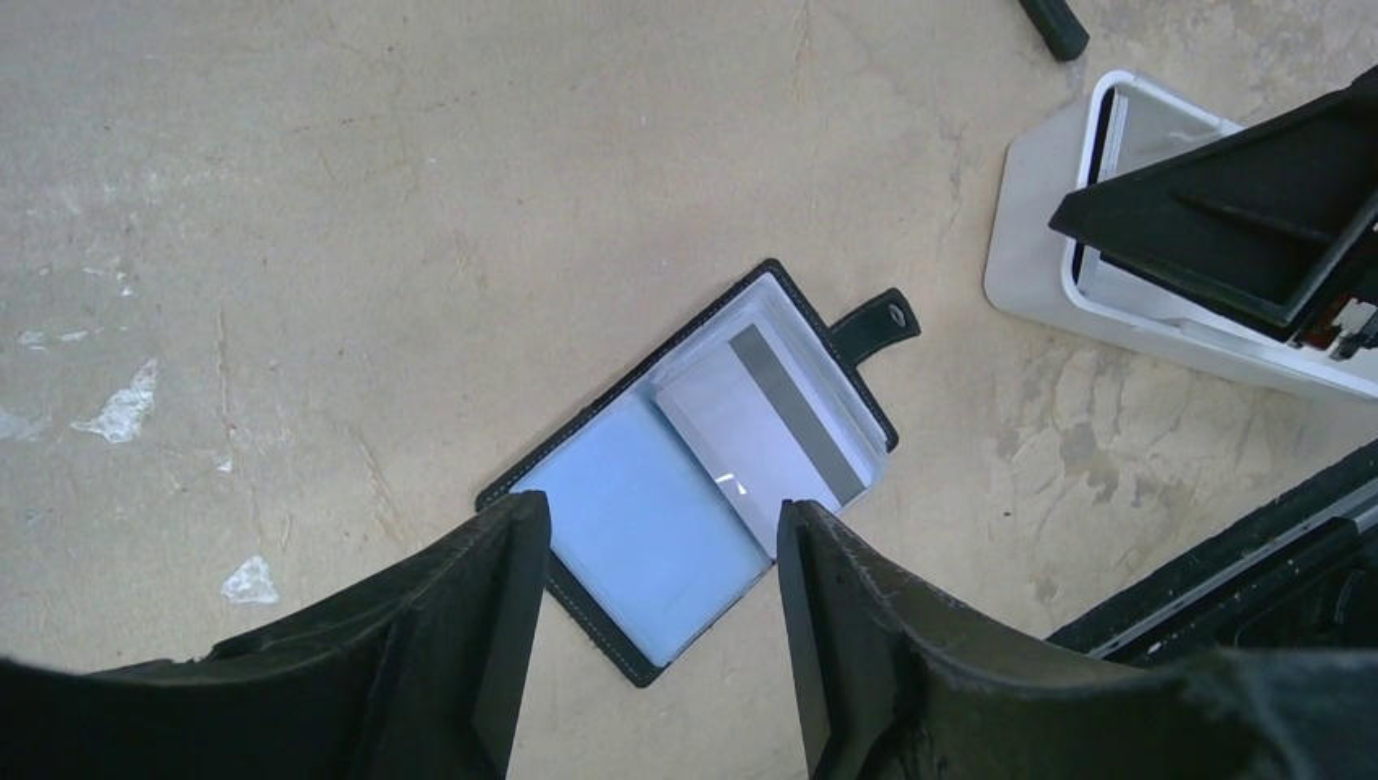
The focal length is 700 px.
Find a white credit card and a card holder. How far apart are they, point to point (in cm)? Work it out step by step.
White credit card: at (777, 450), depth ≈ 28.5 cm
Card holder: at (738, 426), depth ≈ 28.0 cm
Offset across the image ≈ 1.9 cm
Depth offset = 28.5 - 28.0 = 0.5 cm
Distance = sqrt(offset across the image^2 + depth offset^2) = sqrt(1.9^2 + 0.5^2) = 2.0 cm
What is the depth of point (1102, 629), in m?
0.37
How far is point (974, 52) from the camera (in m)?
0.33
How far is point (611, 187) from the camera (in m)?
0.28
